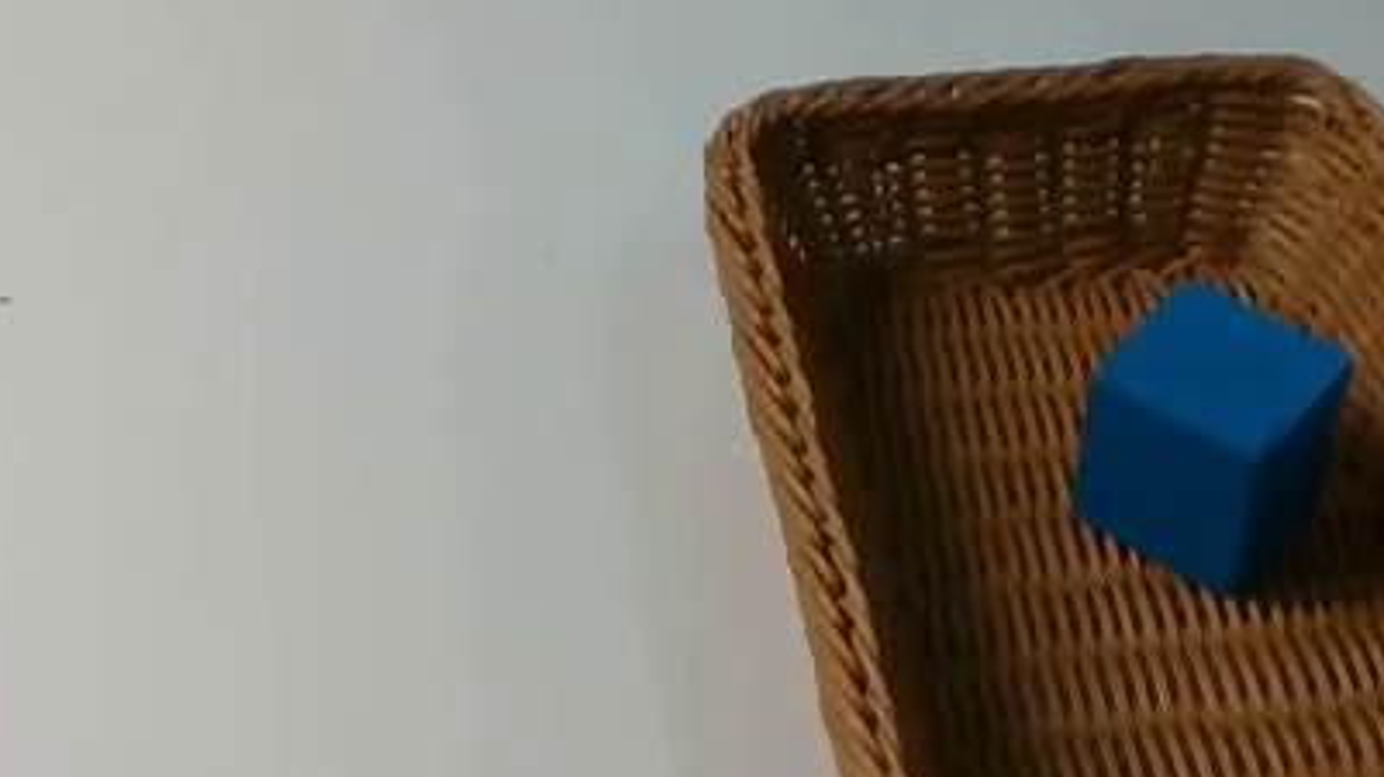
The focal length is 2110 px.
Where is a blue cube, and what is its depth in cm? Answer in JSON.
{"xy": [1213, 433], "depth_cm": 51.0}
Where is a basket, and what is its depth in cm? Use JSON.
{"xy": [778, 374], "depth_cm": 52.1}
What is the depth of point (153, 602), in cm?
54.6
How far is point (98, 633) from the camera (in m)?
0.538
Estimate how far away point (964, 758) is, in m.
0.505
